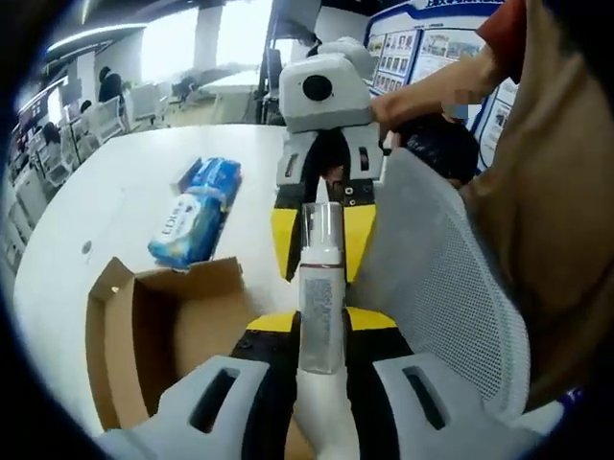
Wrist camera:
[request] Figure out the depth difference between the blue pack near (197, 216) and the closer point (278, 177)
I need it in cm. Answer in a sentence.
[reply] It's 13.8 cm deeper.
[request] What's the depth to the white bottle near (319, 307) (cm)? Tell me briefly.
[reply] Roughly 12.2 cm.
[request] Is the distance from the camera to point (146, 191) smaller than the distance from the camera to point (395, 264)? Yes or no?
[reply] no
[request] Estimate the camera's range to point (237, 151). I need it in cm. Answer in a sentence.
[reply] The depth is 59.0 cm.
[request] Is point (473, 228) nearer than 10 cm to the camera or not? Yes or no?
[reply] no
